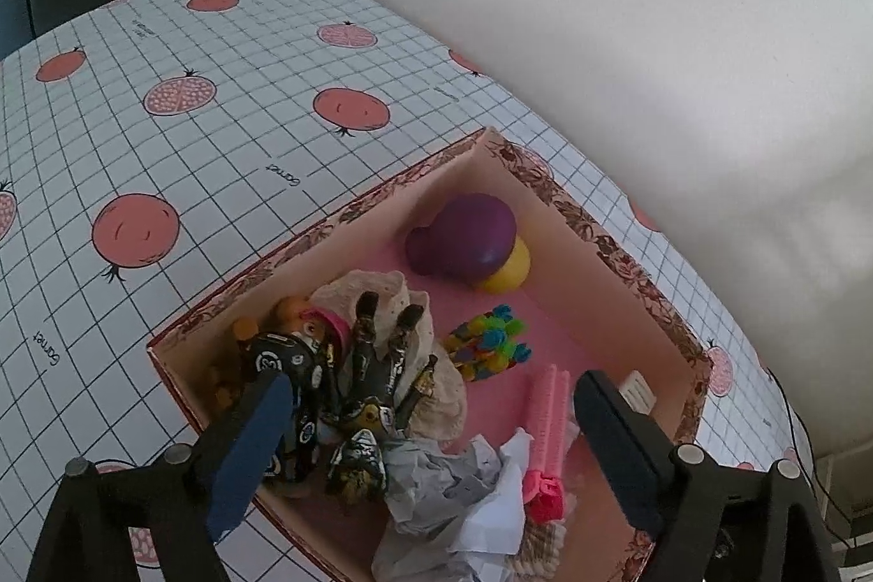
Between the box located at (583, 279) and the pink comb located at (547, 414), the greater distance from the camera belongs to the box.
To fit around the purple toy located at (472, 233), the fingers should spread 4.8 cm.
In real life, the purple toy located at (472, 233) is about 7.0 cm long.
